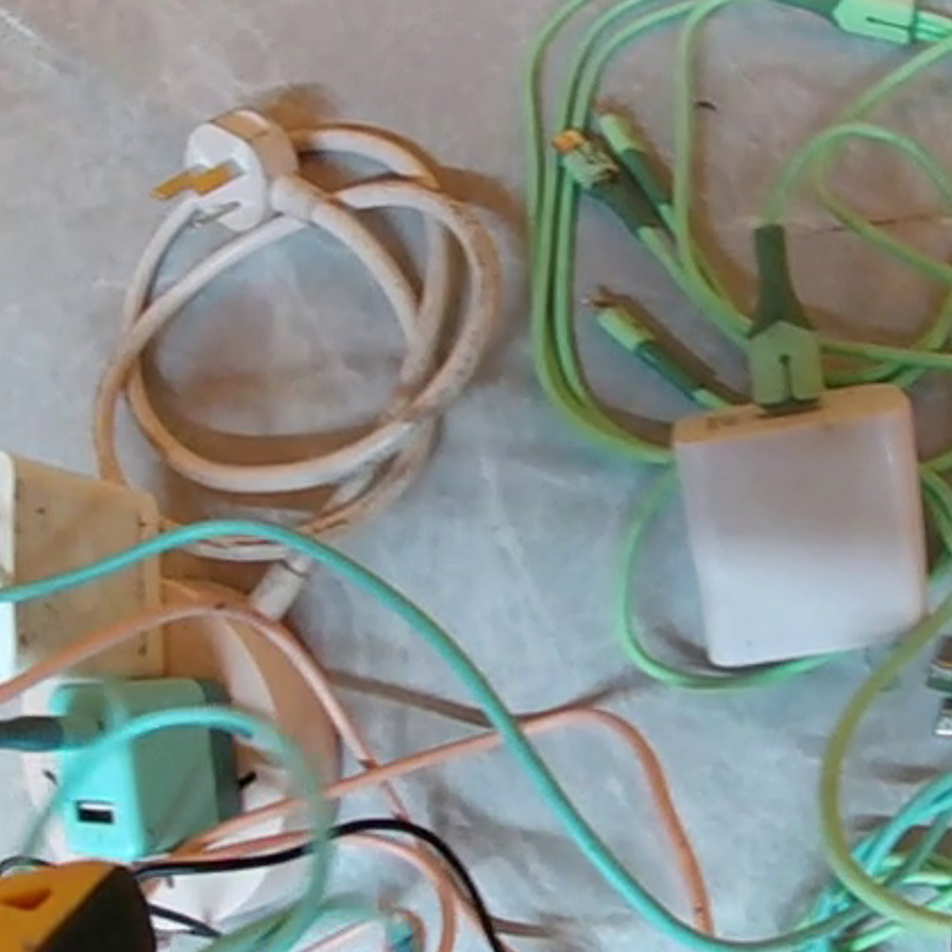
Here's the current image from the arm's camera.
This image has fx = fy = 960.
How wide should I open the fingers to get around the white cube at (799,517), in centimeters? The white cube at (799,517) is approximately 5 cm in width.
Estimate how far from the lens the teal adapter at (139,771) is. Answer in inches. Looking through the camera, the teal adapter at (139,771) is about 7 in away.
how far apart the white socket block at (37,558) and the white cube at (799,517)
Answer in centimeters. Measured in 3D, the distance from the white socket block at (37,558) to the white cube at (799,517) is 17 cm.
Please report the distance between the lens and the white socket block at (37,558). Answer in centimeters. In this image, the depth of the white socket block at (37,558) is roughly 20 cm.
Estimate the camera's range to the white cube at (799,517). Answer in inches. Seen from the camera, the white cube at (799,517) lies at a depth of 7 in.
